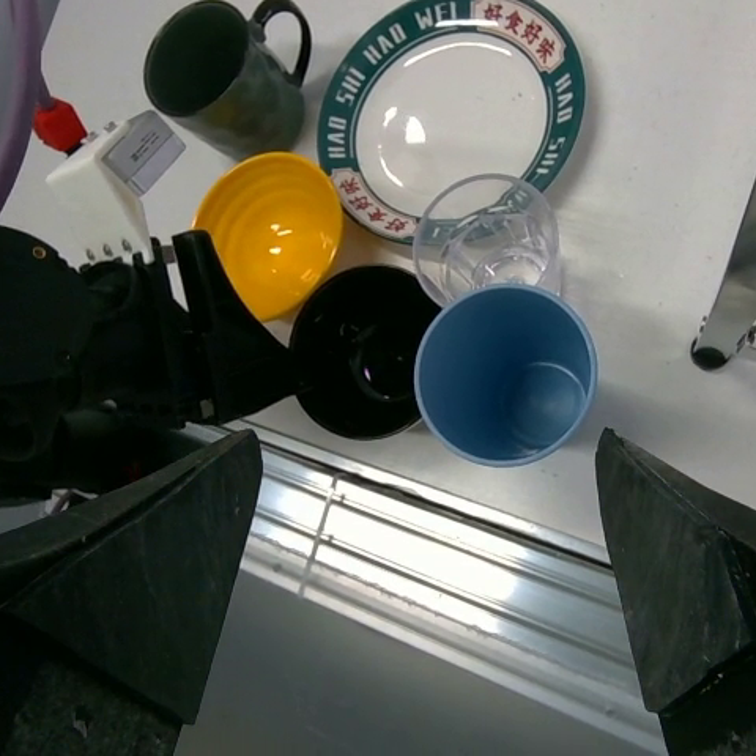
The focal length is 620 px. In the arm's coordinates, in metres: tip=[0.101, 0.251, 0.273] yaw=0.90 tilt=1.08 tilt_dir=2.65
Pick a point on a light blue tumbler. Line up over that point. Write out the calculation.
Light blue tumbler: pixel (506, 370)
Going straight down, the gripper lands at: (536, 465)
Gap right in the picture ≈ -0.038 m
Gap up in the picture ≈ 0.063 m
Picture right, in the arm's axes = (cos(yaw), sin(yaw)) = (cos(0.90), sin(0.90)) = (0.622, 0.783)
Picture up, in the arm's axes = (-sin(yaw), cos(yaw)) = (-0.783, 0.622)
Move = gap right * picture right + gap up * picture up = -0.038 * (0.622, 0.783) + 0.063 * (-0.783, 0.622) = (-0.073, 0.009) m
Target = tip + move = (0.101, 0.251) + (-0.073, 0.009) = (0.028, 0.260) m
Distance to move = sqrt((-0.073)^2 + 0.009^2) = 0.074 m
Already lined up (within 0.02 m)? 0.074 >= 0.02, so no
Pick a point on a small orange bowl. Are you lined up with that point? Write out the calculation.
Small orange bowl: pixel (271, 216)
Going straight down, the gripper lands at: (536, 465)
Gap right in the picture ≈ -0.219 m
Gap up in the picture ≈ 0.192 m
Picture right, in the arm's axes = (cos(yaw), sin(yaw)) = (cos(0.90), sin(0.90)) = (0.622, 0.783)
Picture up, in the arm's axes = (-sin(yaw), cos(yaw)) = (-0.783, 0.622)
Move = gap right * picture right + gap up * picture up = -0.219 * (0.622, 0.783) + 0.192 * (-0.783, 0.622) = (-0.287, -0.052) m
Target = tip + move = (0.101, 0.251) + (-0.287, -0.052) = (-0.186, 0.199) m
Distance to move = sqrt((-0.287)^2 + (-0.052)^2) = 0.292 m
Lined up (within 0.02 m)? 0.292 >= 0.02, so no
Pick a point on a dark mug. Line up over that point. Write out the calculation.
Dark mug: pixel (205, 43)
Going straight down, the gripper lands at: (536, 465)
Gap right in the picture ≈ -0.254 m
Gap up in the picture ≈ 0.317 m
Picture right, in the arm's axes = (cos(yaw), sin(yaw)) = (cos(0.90), sin(0.90)) = (0.622, 0.783)
Picture up, in the arm's axes = (-sin(yaw), cos(yaw)) = (-0.783, 0.622)
Move = gap right * picture right + gap up * picture up = -0.254 * (0.622, 0.783) + 0.317 * (-0.783, 0.622) = (-0.406, -0.002) m
Target = tip + move = (0.101, 0.251) + (-0.406, -0.002) = (-0.305, 0.249) m
Distance to move = sqrt((-0.406)^2 + (-0.002)^2) = 0.406 m
Already lined up (within 0.02 m)? 0.406 >= 0.02, so no
